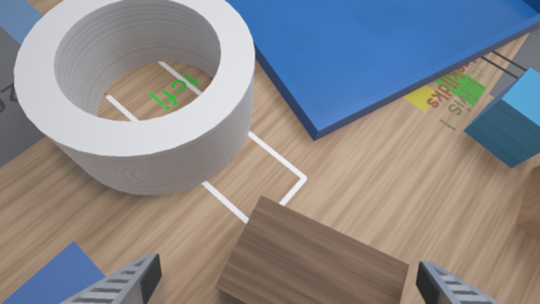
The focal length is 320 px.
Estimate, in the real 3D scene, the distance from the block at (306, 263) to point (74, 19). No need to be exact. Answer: About 16 centimetres
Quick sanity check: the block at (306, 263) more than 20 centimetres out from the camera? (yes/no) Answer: No
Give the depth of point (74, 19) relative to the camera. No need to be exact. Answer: About 16 centimetres
